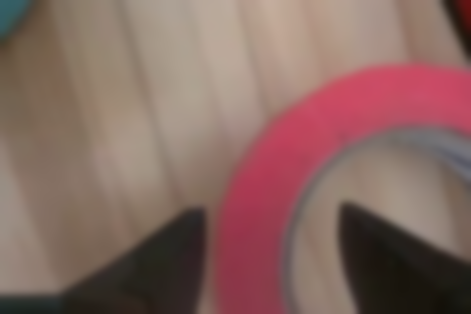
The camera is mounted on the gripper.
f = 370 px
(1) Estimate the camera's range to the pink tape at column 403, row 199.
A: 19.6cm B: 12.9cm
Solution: B
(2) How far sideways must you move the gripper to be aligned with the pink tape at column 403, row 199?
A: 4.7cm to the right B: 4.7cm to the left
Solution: A
